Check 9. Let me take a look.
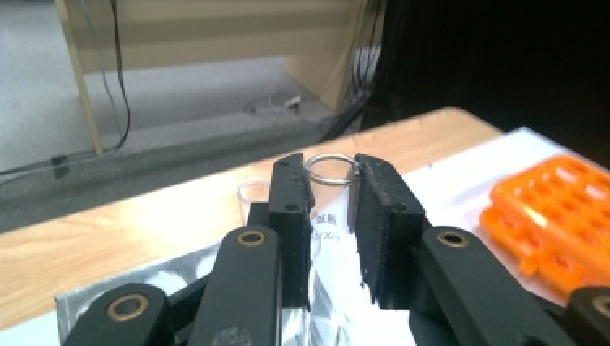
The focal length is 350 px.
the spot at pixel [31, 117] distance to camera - 1.6 meters
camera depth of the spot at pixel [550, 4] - 1.0 meters
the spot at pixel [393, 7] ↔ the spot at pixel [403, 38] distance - 0.1 meters
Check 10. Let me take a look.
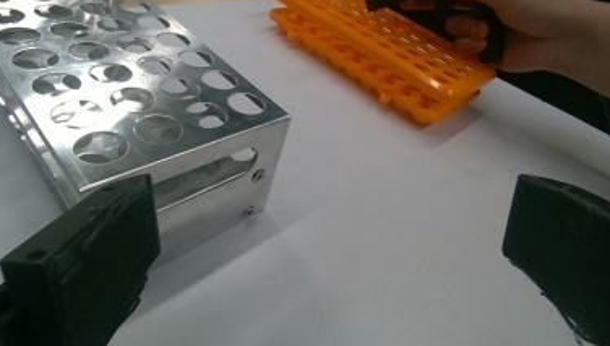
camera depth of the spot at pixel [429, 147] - 0.3 meters
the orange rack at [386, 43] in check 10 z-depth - 0.4 meters
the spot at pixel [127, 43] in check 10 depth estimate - 0.2 meters
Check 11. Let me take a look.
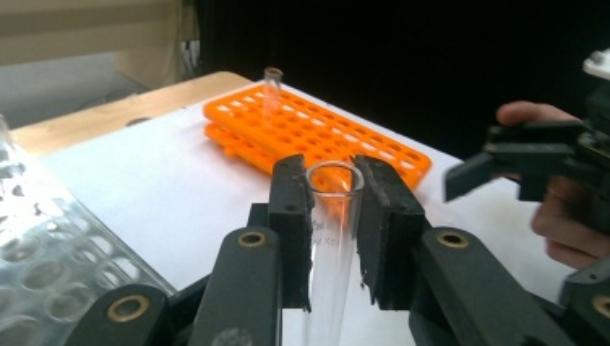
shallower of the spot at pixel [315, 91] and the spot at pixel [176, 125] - The spot at pixel [176, 125]
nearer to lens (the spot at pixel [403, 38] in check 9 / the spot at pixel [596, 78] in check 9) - The spot at pixel [596, 78] in check 9
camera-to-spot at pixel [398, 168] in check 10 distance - 0.3 meters
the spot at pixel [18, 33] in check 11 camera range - 1.2 meters
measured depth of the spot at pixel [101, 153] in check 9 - 1.4 meters
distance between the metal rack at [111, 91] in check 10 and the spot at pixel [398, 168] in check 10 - 0.2 meters
